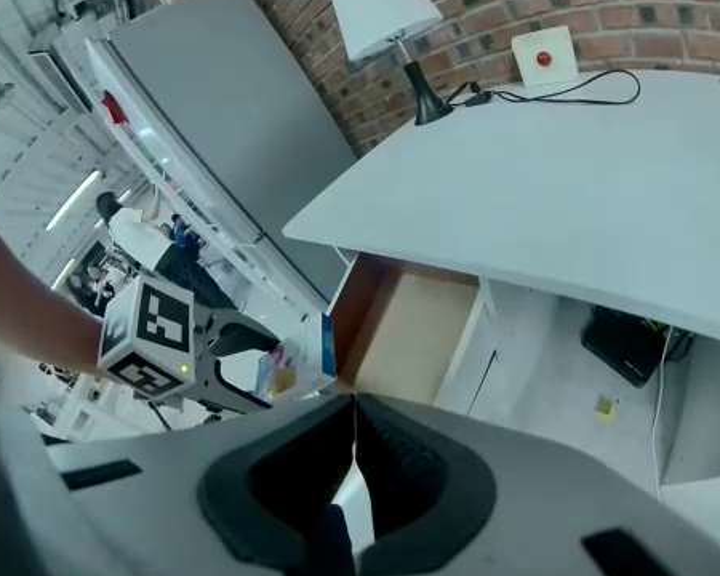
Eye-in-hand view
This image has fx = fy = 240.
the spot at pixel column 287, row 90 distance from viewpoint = 26.9 in
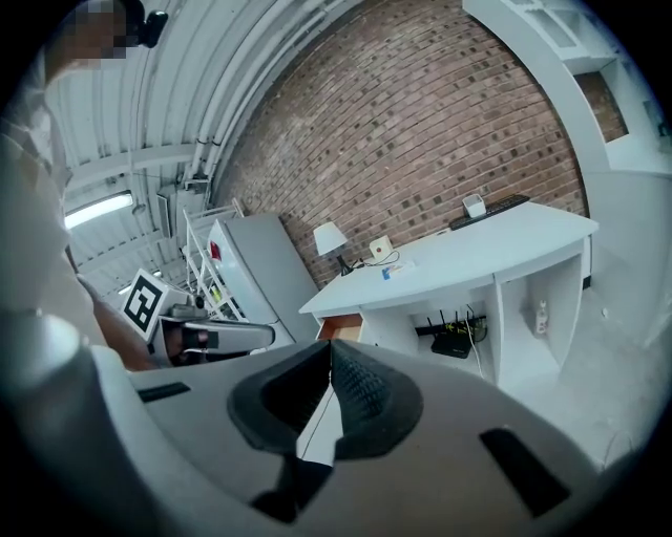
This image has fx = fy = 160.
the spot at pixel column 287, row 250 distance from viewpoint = 54.3 in
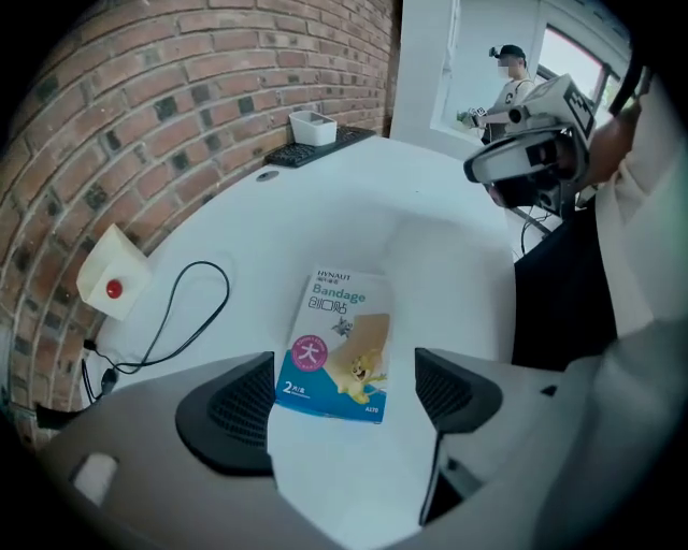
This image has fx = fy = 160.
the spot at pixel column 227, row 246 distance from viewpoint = 8.6 in
